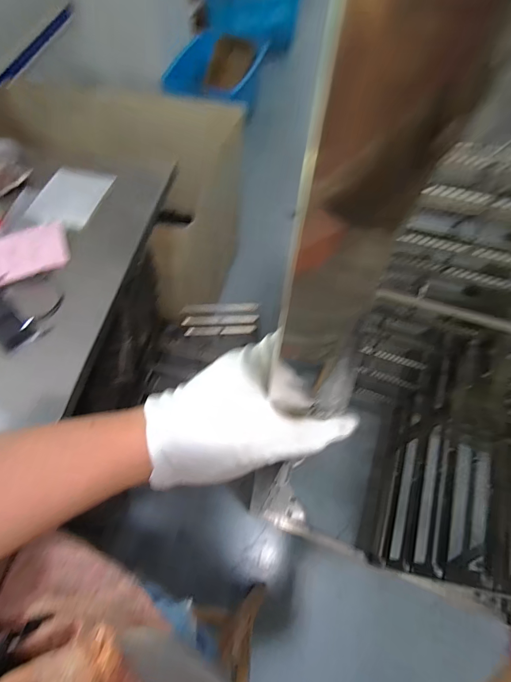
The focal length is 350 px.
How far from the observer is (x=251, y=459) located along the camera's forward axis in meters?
0.20

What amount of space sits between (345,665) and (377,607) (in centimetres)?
18.4

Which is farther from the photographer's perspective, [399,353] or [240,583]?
[399,353]

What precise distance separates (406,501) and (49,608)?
2.876ft

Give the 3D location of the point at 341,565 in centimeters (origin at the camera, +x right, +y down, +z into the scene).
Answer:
(26.8, 71.2, 112.1)

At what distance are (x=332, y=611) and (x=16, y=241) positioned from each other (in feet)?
4.35

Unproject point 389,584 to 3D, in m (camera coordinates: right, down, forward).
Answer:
(0.404, 0.745, 1.094)

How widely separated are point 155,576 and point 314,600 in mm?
516

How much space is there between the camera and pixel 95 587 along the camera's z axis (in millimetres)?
451

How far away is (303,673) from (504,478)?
856 mm

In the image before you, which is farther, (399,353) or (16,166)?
(399,353)

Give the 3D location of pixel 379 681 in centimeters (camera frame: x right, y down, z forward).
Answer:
(35.1, 97.7, 101.5)

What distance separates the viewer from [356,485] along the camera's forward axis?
124.5 centimetres

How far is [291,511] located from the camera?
112.0 cm

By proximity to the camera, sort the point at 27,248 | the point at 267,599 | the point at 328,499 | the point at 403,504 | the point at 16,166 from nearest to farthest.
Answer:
the point at 27,248 → the point at 16,166 → the point at 403,504 → the point at 267,599 → the point at 328,499

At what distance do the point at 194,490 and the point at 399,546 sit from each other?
64.5 centimetres

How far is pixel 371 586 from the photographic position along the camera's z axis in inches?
43.21

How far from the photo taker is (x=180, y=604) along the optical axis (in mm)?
441

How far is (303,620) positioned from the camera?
107.6 centimetres

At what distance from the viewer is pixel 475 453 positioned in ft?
2.48

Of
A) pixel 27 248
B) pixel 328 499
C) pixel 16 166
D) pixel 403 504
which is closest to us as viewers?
pixel 27 248

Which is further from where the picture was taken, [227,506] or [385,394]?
[385,394]

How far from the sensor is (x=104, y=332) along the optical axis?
614 mm
